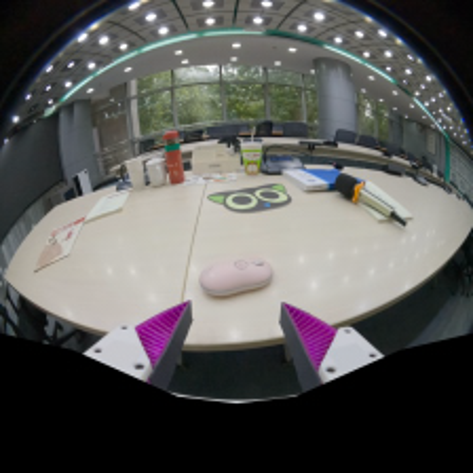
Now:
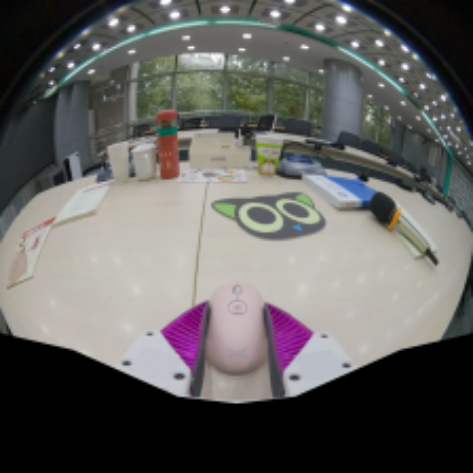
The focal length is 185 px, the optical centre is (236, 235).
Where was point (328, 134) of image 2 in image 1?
[325, 133]
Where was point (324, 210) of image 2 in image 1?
[293, 193]
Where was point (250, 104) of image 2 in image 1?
[250, 111]
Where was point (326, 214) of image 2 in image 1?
[294, 195]
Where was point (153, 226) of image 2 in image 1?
[166, 213]
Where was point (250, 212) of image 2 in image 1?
[234, 198]
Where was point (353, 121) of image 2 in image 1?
[348, 118]
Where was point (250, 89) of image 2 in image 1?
[248, 96]
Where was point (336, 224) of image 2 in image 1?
[301, 201]
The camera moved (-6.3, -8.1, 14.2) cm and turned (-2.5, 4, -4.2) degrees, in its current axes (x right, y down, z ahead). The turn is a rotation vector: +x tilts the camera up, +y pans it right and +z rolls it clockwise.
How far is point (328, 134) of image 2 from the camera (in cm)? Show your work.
In image 1: (325, 133)
Lens distortion: too large to triangulate
Estimated depth ~ 329.9 cm
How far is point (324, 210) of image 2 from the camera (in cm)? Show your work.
In image 1: (293, 193)
Lens distortion: too large to triangulate
Estimated depth ~ 41.1 cm
